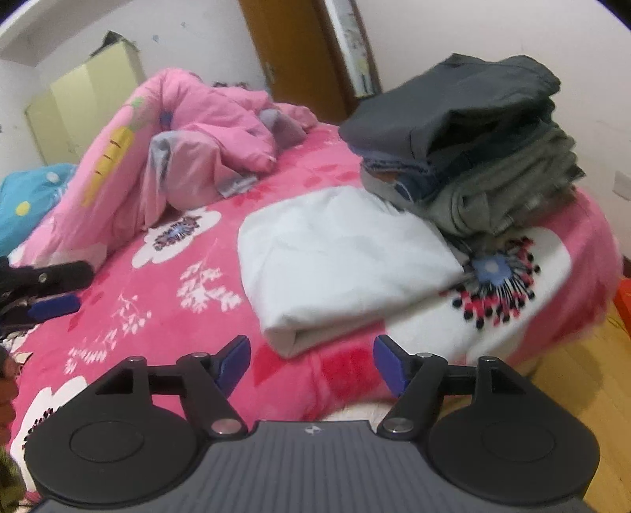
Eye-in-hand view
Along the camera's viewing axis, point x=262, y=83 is 2.204 m out.
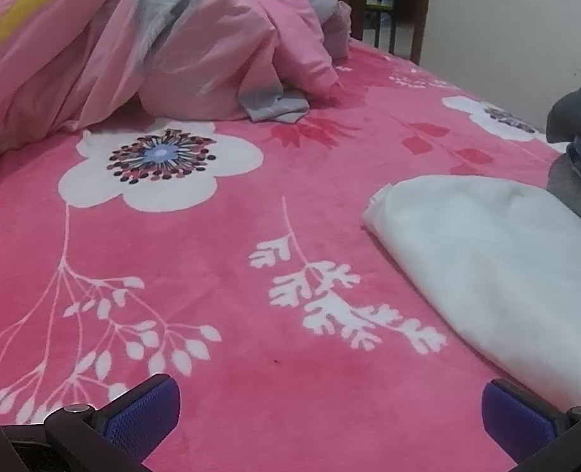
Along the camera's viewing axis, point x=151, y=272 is 0.359 m out.
